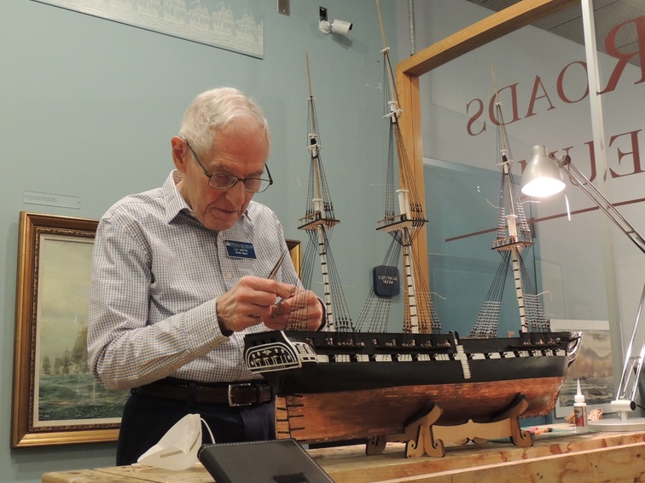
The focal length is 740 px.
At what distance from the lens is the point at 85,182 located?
9.75 feet

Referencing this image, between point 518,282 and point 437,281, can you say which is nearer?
point 518,282

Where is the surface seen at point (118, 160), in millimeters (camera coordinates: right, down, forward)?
(-843, -334, 3079)

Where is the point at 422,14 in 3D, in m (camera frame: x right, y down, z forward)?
(0.58, -1.30, 4.27)

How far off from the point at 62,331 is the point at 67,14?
1288 millimetres

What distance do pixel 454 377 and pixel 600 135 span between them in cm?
176

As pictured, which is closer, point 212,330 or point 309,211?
point 212,330

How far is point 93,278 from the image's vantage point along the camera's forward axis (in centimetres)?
168

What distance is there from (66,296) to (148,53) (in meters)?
1.13

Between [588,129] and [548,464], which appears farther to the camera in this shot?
[588,129]

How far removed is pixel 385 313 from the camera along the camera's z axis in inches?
148

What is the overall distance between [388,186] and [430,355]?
93.3 inches

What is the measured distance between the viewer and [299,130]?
12.1 ft

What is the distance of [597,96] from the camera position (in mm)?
3060

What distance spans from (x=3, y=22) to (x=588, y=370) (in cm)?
269

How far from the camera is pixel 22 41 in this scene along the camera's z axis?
9.57 feet

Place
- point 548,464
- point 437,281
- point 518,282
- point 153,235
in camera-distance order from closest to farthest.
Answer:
point 548,464 → point 153,235 → point 518,282 → point 437,281

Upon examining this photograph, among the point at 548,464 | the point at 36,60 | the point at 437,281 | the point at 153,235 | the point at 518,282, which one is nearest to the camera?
the point at 548,464

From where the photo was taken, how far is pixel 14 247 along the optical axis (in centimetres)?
275

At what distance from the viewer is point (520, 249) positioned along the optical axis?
101 inches

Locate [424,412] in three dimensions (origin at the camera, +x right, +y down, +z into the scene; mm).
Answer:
(223, 375, 1625)

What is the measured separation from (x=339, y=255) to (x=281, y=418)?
225 cm

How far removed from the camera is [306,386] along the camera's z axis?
1.46m
